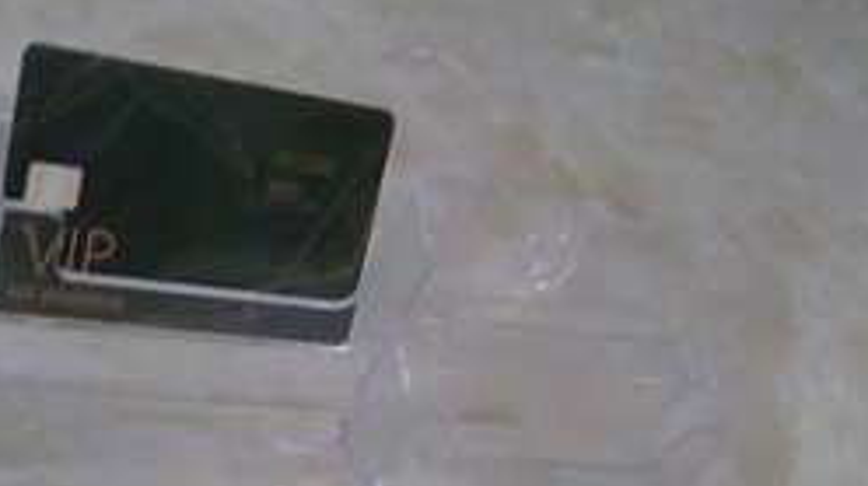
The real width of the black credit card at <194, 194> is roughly 5.2cm.
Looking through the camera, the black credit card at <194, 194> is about 28.7cm away.
